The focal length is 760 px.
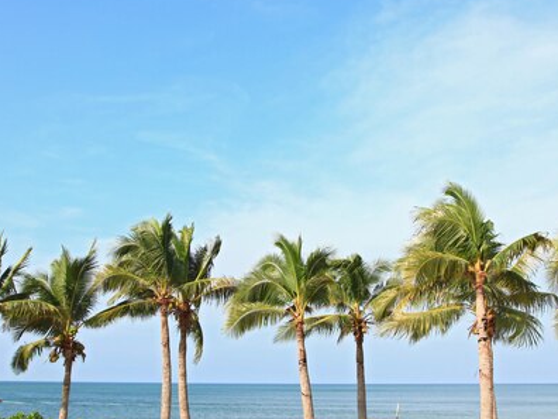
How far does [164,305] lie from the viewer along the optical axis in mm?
24800

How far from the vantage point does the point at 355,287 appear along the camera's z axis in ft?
82.0

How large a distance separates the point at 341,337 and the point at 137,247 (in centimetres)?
743

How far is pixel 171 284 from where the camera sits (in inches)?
975

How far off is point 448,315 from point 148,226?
32.4 ft

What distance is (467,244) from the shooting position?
67.9 ft

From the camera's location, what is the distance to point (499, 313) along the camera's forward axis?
23.6 m

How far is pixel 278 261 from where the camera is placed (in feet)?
77.7

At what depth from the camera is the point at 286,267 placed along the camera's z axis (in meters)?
23.4

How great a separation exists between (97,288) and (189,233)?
3.46 metres

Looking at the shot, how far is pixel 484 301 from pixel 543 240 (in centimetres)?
232

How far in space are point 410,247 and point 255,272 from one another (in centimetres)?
505

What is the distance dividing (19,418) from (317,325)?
14.0 m

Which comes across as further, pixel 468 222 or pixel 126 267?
pixel 126 267

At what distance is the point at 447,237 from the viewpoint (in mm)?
20960

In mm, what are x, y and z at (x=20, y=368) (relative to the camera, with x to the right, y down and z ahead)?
(-8754, 5391, 26229)

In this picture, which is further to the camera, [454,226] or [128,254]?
[128,254]

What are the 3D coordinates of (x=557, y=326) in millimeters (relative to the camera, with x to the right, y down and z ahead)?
(8053, 3386, 21976)

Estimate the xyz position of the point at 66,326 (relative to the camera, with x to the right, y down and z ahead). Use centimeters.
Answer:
(-701, 387, 2555)

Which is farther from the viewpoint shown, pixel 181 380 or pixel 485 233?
pixel 181 380

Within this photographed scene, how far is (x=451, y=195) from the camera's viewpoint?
21122 millimetres
